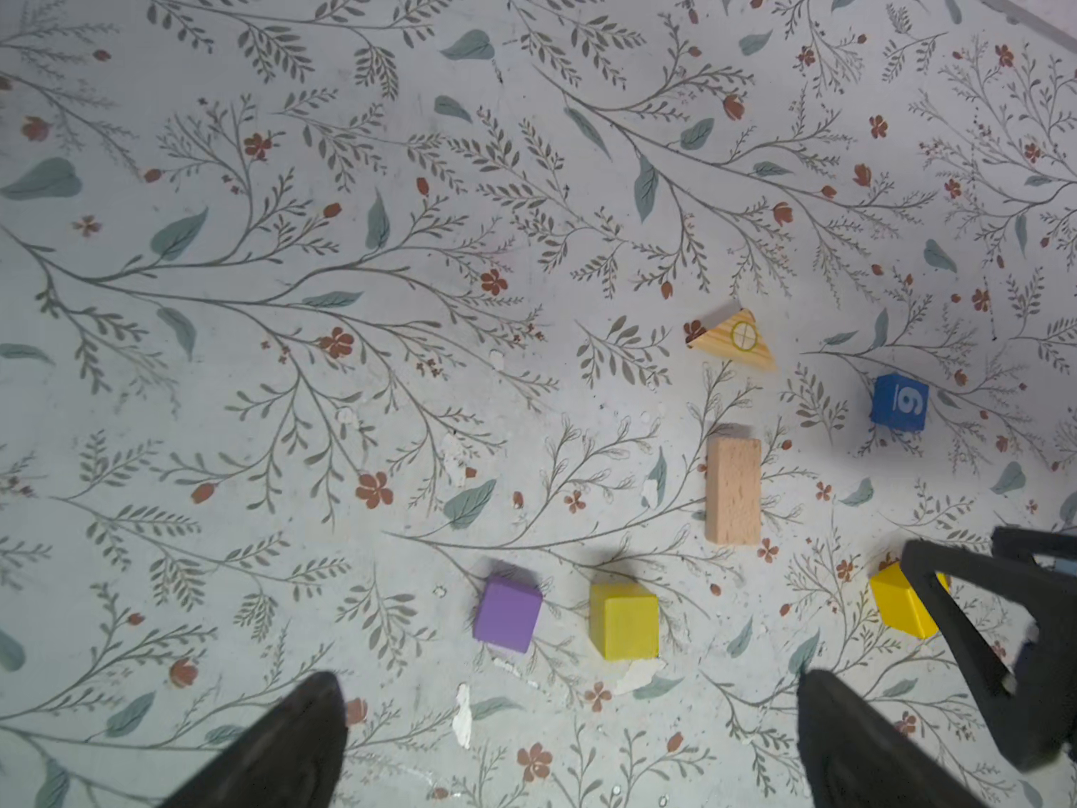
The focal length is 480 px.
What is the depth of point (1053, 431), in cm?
36.7
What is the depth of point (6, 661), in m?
0.217
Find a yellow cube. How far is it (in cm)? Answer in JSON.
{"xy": [623, 605], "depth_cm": 25.2}
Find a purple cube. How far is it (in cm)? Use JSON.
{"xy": [509, 611], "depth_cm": 25.3}
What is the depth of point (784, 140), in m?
0.334
